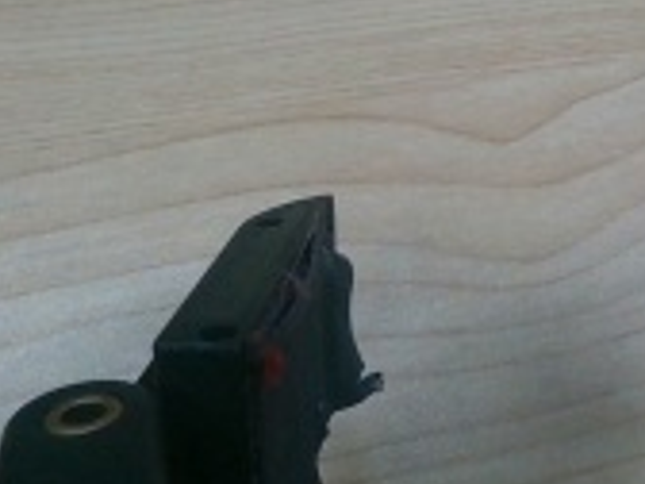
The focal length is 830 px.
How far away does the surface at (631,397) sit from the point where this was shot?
The surface at (631,397) sits about 12.0 centimeters away.
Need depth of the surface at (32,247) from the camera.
Depth: 13.8 centimeters.
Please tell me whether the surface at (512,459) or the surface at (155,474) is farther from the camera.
The farther one is the surface at (512,459).
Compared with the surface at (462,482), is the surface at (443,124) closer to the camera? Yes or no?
No.
